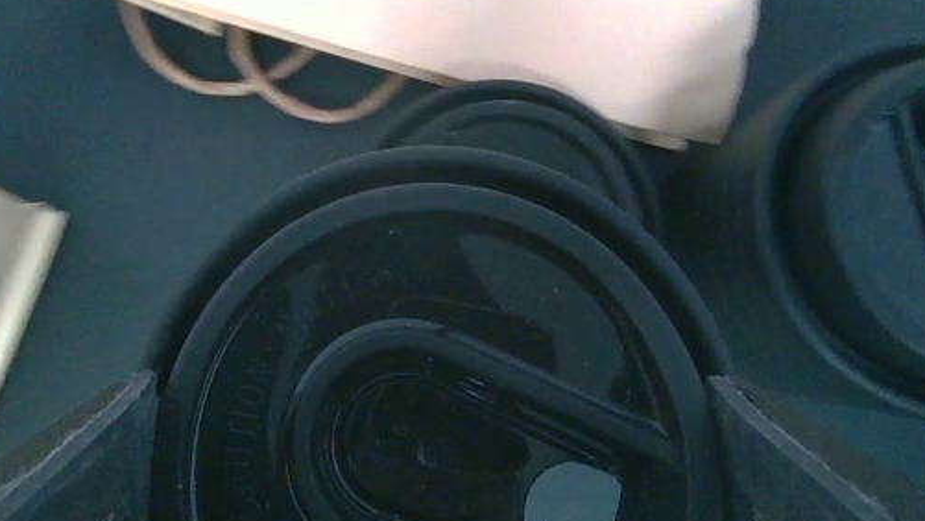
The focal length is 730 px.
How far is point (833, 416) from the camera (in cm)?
23.3
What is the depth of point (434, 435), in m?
0.095
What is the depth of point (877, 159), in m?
0.154
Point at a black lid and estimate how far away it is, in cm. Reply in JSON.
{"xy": [896, 183], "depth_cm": 15.2}
